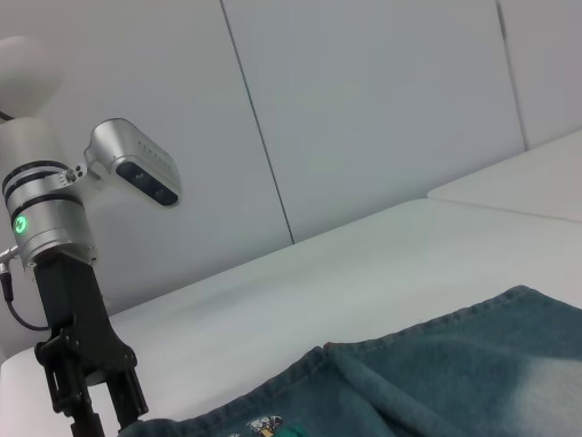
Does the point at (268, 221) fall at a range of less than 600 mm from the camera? nope
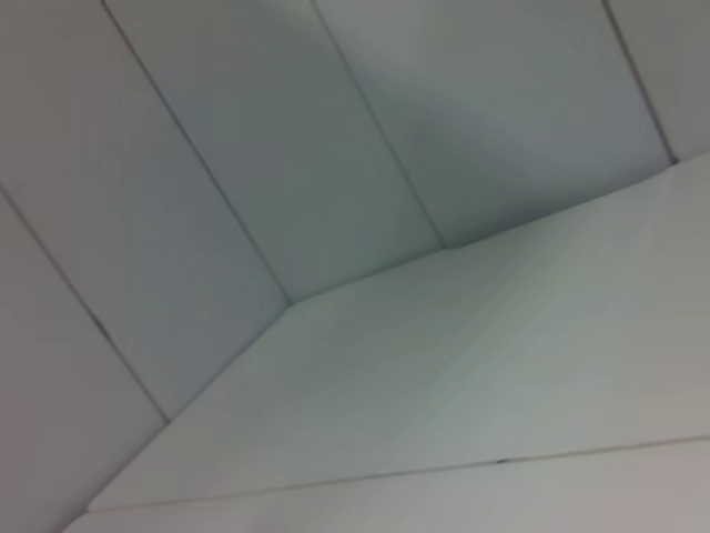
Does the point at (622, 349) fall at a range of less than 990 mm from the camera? yep
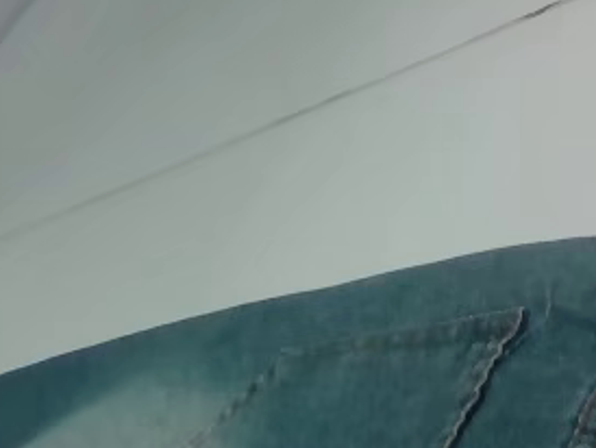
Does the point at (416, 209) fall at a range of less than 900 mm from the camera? yep
